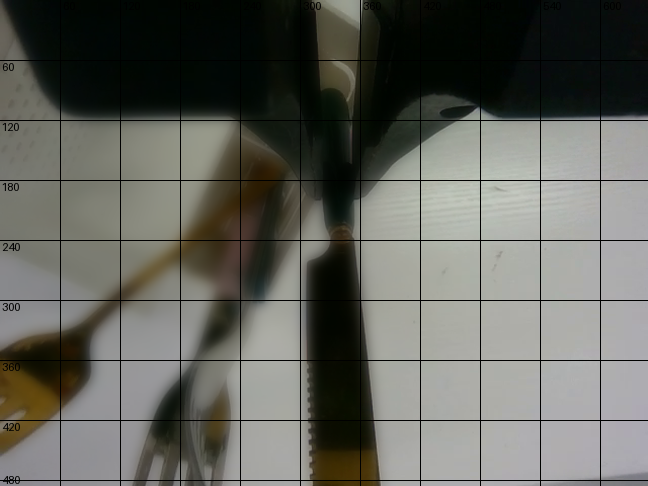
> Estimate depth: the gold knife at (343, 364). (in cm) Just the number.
10.5
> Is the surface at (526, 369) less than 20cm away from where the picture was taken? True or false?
False.
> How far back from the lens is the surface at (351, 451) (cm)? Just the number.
9.2
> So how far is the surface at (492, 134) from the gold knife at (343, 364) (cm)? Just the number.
25.8
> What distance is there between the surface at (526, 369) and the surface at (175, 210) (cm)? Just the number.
29.8
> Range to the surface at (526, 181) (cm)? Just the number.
30.4
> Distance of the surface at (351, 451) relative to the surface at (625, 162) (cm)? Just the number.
33.0
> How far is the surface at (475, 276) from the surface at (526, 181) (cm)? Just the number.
8.2
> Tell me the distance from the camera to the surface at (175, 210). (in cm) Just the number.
29.3
